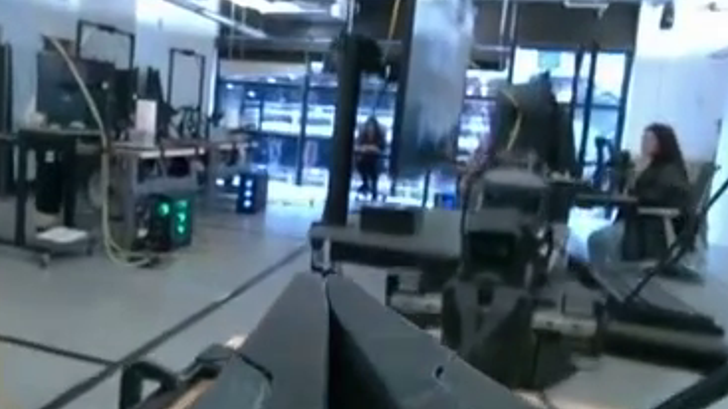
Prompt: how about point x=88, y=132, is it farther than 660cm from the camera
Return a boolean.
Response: False

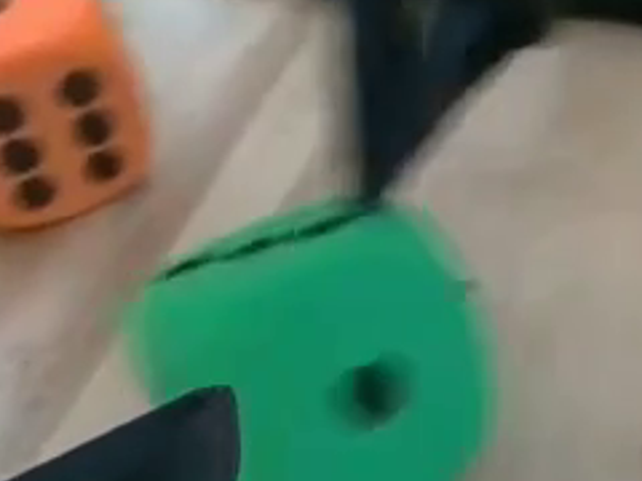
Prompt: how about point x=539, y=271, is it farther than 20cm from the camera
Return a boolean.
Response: True

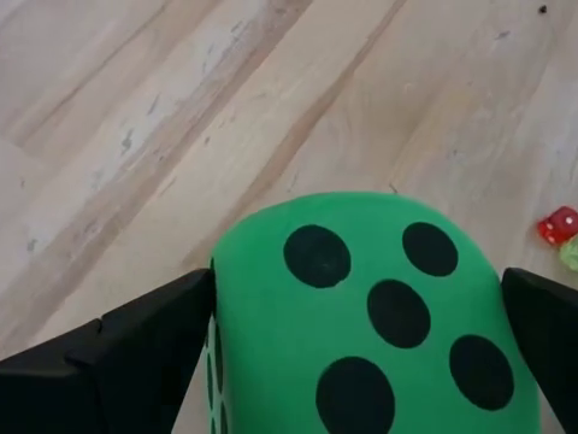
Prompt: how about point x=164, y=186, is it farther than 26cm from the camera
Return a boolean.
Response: False

